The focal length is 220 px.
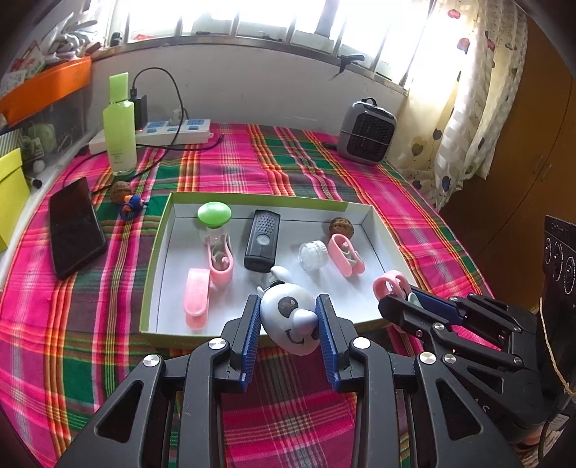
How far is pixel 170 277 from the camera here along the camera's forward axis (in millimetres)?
178

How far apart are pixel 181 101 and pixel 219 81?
107 millimetres

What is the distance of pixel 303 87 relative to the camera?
1.620 feet

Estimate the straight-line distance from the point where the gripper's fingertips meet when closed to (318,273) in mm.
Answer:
98

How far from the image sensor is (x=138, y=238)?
7.66 inches

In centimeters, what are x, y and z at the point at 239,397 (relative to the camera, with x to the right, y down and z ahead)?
(-3.6, 11.2, 13.1)

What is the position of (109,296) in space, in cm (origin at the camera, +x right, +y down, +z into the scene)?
(-16.1, 4.7, 14.9)

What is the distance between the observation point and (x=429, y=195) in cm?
63.9

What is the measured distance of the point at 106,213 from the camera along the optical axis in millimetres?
204

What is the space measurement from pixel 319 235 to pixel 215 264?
5.02 inches

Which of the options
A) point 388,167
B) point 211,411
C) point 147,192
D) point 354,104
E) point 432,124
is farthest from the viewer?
point 432,124

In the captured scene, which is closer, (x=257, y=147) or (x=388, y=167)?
(x=257, y=147)

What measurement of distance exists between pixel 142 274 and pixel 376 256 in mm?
260

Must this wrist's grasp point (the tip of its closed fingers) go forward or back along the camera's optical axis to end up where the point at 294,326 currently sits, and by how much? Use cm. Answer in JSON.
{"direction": "back", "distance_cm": 2.3}

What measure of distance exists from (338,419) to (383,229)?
0.209 m

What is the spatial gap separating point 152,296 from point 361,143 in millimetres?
449

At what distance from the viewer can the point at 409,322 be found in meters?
0.119

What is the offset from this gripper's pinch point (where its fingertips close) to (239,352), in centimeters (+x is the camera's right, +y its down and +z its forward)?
(-1.8, 0.5, -5.6)

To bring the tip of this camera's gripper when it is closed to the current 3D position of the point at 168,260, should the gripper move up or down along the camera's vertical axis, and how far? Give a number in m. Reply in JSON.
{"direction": "up", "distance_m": 0.020}

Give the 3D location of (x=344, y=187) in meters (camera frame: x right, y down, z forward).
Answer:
(0.093, -0.095, 0.348)

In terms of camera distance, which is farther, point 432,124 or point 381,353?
point 432,124

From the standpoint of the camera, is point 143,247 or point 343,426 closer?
point 343,426

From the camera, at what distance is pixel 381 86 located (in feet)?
1.726

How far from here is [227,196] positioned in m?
0.221

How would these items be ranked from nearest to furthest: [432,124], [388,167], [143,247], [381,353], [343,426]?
[381,353], [343,426], [143,247], [388,167], [432,124]

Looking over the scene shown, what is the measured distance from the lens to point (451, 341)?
0.088 m

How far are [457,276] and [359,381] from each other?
0.329 m
